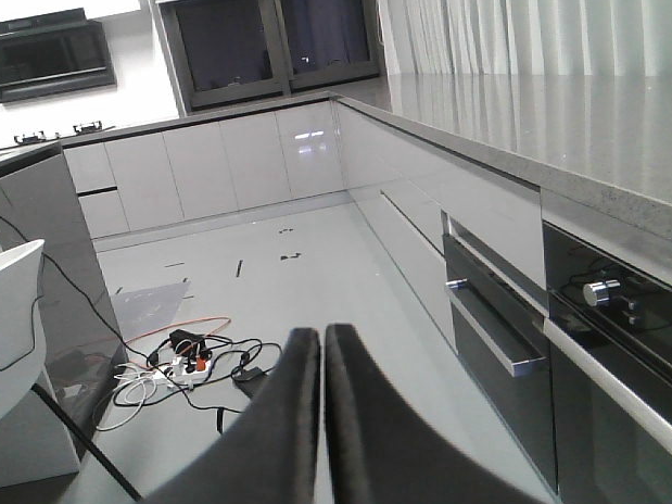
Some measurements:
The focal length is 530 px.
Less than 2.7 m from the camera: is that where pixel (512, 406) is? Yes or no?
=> Yes
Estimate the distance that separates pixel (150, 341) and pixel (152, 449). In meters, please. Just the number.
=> 0.8
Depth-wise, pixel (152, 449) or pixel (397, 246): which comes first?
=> pixel (152, 449)
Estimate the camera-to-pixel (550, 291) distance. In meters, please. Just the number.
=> 0.9
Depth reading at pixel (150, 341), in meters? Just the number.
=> 2.4
